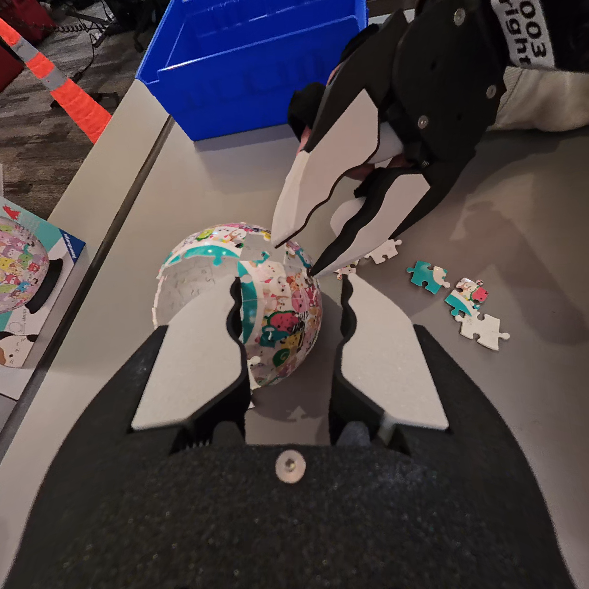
What's the distance from my viewpoint to the blue bin seen at (255,63)? Reply in plain English. It's roughly 29.5 centimetres from the lens.
How far do you reckon the blue bin seen at (255,63) is from the puzzle ball seen at (280,306)? Reply in plain English. My estimate is 32.3 centimetres.
Which has the larger depth value, the puzzle box seen at (25,286) or the puzzle ball seen at (280,306)? Reply in plain English. Probably the puzzle box.
Could you estimate how far the spot at pixel (154,209) is from the camera? Reply in plain English. I'd say 37.6 centimetres.
Is the spot at pixel (131,285) or the spot at pixel (18,201) the nearer one? Reply in plain English. Looks like the spot at pixel (131,285).
Would the spot at pixel (312,168) be farther from the viewpoint than the spot at pixel (525,491)? yep
Work out whether the spot at pixel (266,60) or the spot at pixel (393,325) is the more distant one. Reply in plain English. The spot at pixel (266,60) is further away.
Not the pixel distance, the real one: how far is the puzzle box seen at (25,286) from the spot at pixel (393,325)? Reply in plain English. Roughly 45.0 centimetres.
